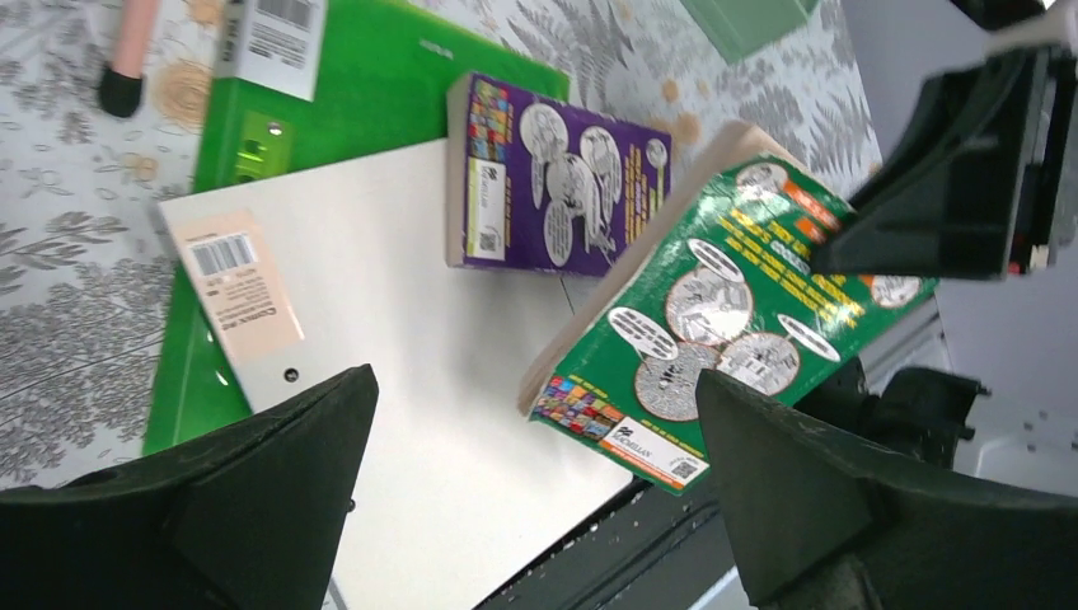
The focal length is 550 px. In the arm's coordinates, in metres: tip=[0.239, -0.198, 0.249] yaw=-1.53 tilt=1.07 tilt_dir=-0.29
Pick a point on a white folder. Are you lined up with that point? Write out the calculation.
White folder: pixel (477, 486)
Going straight down, the gripper lands at: (351, 372)
Offset right in the picture ≈ 0.084 m
Offset up in the picture ≈ -0.078 m
Picture right, in the arm's axes = (cos(yaw), sin(yaw)) = (cos(-1.53), sin(-1.53)) = (0.041, -0.999)
Picture up, in the arm's axes = (-sin(yaw), cos(yaw)) = (0.999, 0.041)
Move = offset right × picture right + offset up × picture up = 0.084 × (0.041, -0.999) + (-0.078) × (0.999, 0.041) = (-0.074, -0.087) m
Goal = tip + move = (0.239, -0.198) + (-0.074, -0.087) = (0.165, -0.285) m
Distance to move = √((-0.074)² + (-0.087)²) = 0.114 m
Lined up (within 0.02 m)? 0.114 ≥ 0.02, so no
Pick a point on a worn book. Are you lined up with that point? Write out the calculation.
Worn book: pixel (559, 170)
Going straight down, the gripper lands at: (351, 372)
Offset right in the picture ≈ 0.140 m
Offset up in the picture ≈ 0.150 m
Picture right, in the arm's axes = (cos(yaw), sin(yaw)) = (cos(-1.53), sin(-1.53)) = (0.041, -0.999)
Picture up, in the arm's axes = (-sin(yaw), cos(yaw)) = (0.999, 0.041)
Move = offset right × picture right + offset up × picture up = 0.140 × (0.041, -0.999) + 0.150 × (0.999, 0.041) = (0.156, -0.134) m
Goal = tip + move = (0.239, -0.198) + (0.156, -0.134) = (0.395, -0.332) m
Distance to move = √(0.156² + (-0.134)²) = 0.206 m
Lined up (within 0.02 m)? 0.206 ≥ 0.02, so no
